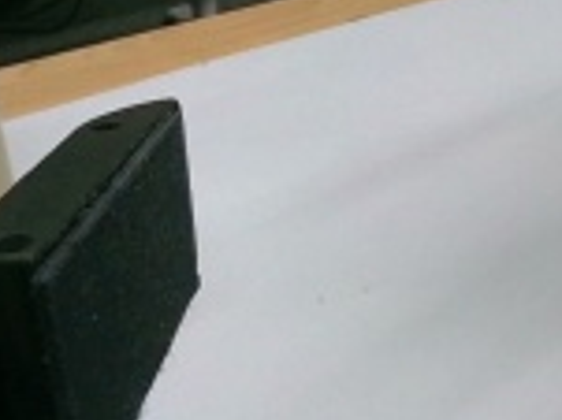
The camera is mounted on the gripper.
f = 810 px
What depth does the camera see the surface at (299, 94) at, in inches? ~18.4 inches
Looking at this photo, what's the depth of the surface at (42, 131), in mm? ~438 millimeters
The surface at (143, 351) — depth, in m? ~0.097 meters
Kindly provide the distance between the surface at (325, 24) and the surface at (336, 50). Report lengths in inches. ~3.3 inches
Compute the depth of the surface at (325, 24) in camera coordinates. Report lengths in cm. ~59.2 centimeters
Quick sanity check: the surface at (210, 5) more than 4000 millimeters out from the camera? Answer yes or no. No
